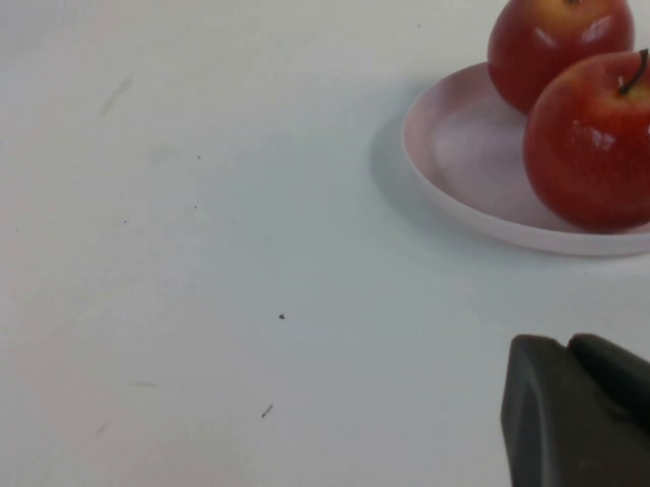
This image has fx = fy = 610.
**Question:** Are the camera and point <247, 153> separated by more than 700 millimetres? (yes/no)
**Answer:** no

**Question:** What's the distance between the pink plate @ <466, 153> and point <308, 449> in mm? Roughly is fine. Say it as you would aloud.
**Answer:** two hundred eight millimetres

**Question:** Distance of the pink plate @ <466, 153> from the lens in mm? Roughly is fine. Say it as you would aloud.
**Answer:** three hundred sixty-five millimetres

**Question:** How much distance lies between point <326, 371> and point <16, 134>, point to point in mm? Roughly is fine. Say it as you would aloud.
**Answer:** three hundred one millimetres

**Question:** Are the camera and point <16, 134> less than 310 millimetres apart? (yes/no)
**Answer:** no

